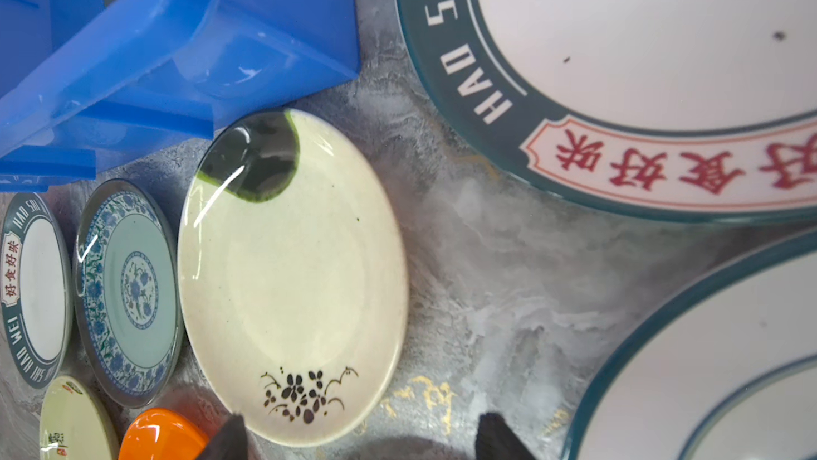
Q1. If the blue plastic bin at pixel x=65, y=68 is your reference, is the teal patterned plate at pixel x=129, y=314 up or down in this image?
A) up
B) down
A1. B

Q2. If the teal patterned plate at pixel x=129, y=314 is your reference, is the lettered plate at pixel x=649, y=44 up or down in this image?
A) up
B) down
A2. A

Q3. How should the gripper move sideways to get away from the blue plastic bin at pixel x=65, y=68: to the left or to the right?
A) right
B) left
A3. A

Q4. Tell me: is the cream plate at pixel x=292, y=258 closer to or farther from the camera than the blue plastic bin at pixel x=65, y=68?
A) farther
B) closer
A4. A

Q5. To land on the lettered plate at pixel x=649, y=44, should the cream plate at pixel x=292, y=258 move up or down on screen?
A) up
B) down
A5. A

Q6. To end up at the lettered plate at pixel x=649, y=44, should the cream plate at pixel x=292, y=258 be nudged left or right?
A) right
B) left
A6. A

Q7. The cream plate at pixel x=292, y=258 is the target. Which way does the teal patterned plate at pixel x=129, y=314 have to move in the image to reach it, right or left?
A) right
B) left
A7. A

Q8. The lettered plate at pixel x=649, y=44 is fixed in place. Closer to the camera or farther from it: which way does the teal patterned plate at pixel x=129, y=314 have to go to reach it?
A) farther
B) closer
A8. B

